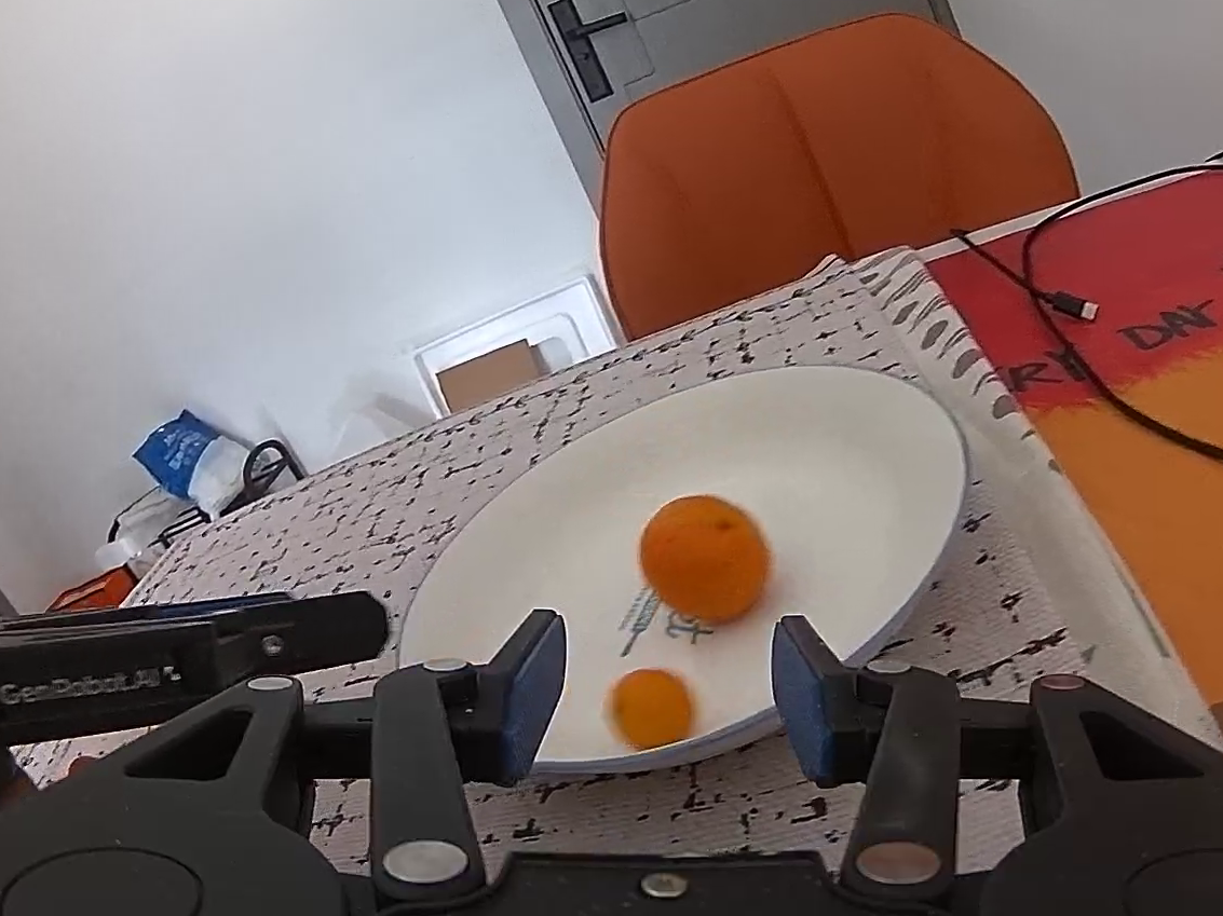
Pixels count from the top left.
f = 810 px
- gripper opening for the larger orange at (704, 550): 4.5 cm
- camera depth of the white plate: 29.7 cm
